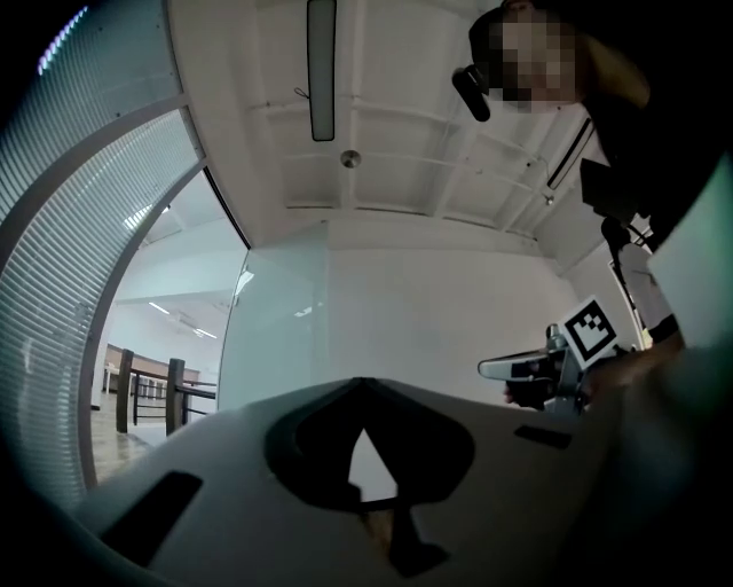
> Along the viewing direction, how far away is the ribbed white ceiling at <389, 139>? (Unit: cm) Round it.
178 cm.
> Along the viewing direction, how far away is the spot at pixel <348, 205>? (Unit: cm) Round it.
252 cm.
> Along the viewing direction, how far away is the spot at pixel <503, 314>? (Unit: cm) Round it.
172 cm.
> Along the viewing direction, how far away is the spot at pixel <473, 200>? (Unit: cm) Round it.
250 cm.
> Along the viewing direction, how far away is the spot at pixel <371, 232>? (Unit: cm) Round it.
235 cm.
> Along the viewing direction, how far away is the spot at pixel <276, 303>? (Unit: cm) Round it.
114 cm.
